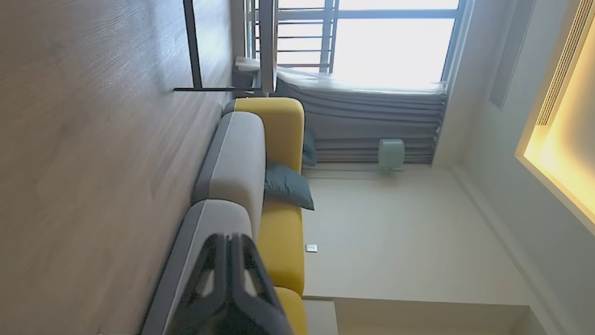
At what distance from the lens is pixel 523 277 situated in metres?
3.000

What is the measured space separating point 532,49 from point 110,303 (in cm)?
343.8

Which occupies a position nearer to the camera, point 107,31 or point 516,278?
point 107,31

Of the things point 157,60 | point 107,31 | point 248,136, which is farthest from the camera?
point 248,136

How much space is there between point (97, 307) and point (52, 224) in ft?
1.078

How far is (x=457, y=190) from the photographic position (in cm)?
393.1

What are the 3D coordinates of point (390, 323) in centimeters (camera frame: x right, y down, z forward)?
(64.9, 110.2, 283.1)

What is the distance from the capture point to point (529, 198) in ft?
10.329

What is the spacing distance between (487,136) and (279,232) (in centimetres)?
228.9

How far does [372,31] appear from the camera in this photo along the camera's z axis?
387.3 cm

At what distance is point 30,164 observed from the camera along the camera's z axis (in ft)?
2.369

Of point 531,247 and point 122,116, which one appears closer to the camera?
point 122,116

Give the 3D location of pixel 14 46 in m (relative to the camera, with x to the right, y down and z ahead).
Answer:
(-0.533, -0.232, 0.687)

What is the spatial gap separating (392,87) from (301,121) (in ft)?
4.075

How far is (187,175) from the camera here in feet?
6.398

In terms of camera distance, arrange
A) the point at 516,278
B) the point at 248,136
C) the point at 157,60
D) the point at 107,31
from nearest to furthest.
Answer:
the point at 107,31 < the point at 157,60 < the point at 248,136 < the point at 516,278

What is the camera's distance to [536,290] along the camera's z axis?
286.6cm

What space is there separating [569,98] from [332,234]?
1.833 metres

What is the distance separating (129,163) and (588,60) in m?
2.842

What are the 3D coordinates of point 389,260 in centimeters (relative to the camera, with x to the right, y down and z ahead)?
(66.7, 69.2, 301.4)

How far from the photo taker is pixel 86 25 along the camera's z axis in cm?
96.7

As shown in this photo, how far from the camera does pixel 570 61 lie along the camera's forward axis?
280.3cm

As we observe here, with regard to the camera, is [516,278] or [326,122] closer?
[516,278]
